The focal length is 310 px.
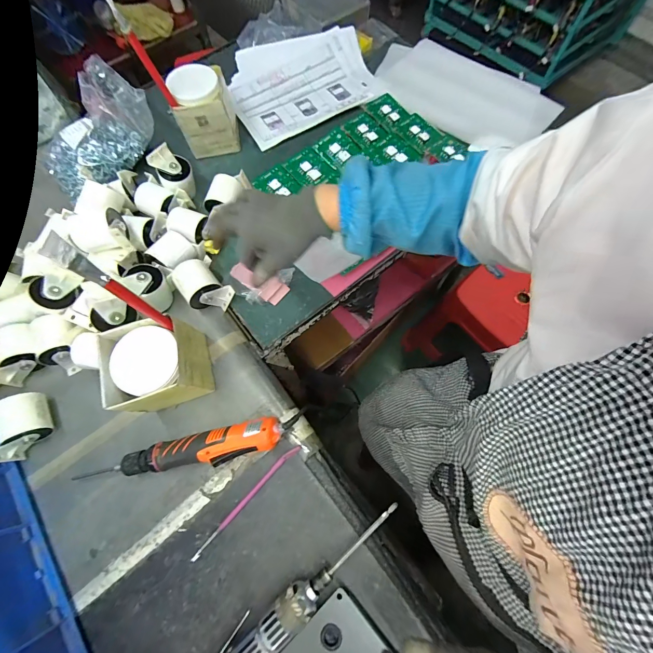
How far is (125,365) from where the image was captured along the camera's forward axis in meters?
0.43

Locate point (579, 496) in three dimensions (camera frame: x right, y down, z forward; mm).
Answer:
(143, 96, 177)

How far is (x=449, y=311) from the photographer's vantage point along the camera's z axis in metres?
0.94

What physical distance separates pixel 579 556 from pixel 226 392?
1.476 feet

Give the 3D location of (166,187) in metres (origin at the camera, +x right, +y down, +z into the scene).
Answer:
(-0.314, -0.272, 0.612)

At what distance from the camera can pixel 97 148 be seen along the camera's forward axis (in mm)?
639

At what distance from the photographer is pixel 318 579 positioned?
38.8 cm

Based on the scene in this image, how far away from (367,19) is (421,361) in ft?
3.59

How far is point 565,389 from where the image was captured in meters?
0.18

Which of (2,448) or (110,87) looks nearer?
(2,448)

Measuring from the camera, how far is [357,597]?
40.0cm

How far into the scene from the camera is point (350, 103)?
739 millimetres

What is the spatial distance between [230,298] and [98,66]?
0.58 metres

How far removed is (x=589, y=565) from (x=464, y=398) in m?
0.20

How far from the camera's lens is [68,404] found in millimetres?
524

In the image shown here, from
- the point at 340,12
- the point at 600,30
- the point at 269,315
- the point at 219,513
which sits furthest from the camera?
the point at 600,30

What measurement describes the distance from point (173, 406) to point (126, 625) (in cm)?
27.9

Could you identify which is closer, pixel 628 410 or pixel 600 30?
pixel 628 410

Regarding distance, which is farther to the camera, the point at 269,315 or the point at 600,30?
the point at 600,30

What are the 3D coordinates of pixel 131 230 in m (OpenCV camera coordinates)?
(-0.351, -0.173, 0.561)

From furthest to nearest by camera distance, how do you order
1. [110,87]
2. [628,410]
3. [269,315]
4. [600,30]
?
[600,30] > [110,87] > [269,315] > [628,410]

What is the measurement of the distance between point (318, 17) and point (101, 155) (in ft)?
2.12

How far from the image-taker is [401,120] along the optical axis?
0.64 m
